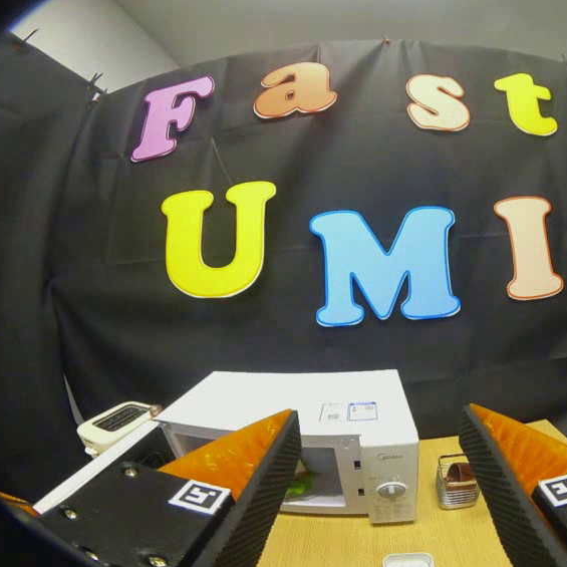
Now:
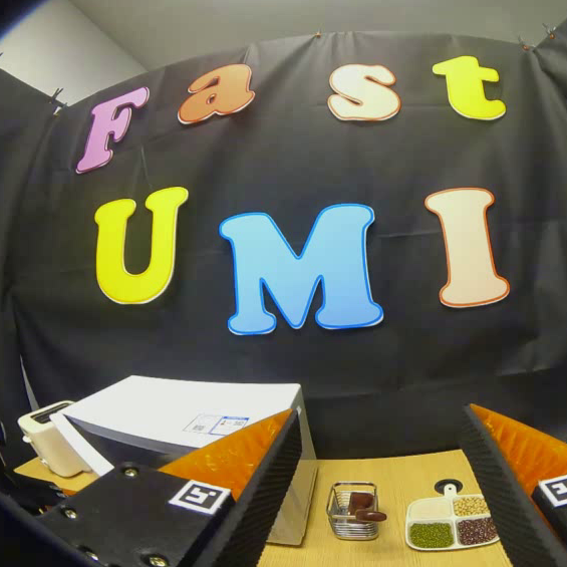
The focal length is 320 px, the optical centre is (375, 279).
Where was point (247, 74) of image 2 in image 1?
[325, 74]
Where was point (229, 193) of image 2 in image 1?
[315, 190]
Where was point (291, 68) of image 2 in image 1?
[367, 72]
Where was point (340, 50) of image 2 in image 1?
[410, 58]
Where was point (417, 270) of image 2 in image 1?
[488, 267]
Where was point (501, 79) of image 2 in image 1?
[552, 98]
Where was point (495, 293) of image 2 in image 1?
[552, 288]
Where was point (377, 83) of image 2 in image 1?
[449, 95]
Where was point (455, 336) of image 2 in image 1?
[517, 325]
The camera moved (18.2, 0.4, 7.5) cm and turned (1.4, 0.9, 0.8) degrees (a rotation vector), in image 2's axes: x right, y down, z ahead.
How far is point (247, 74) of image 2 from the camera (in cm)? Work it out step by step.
Same point in image 1: (325, 74)
Lens distortion: too large to triangulate
Depth ~ 65.3 cm
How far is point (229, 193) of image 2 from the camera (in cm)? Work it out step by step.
Same point in image 1: (315, 190)
Lens distortion: too large to triangulate
Depth ~ 65.5 cm
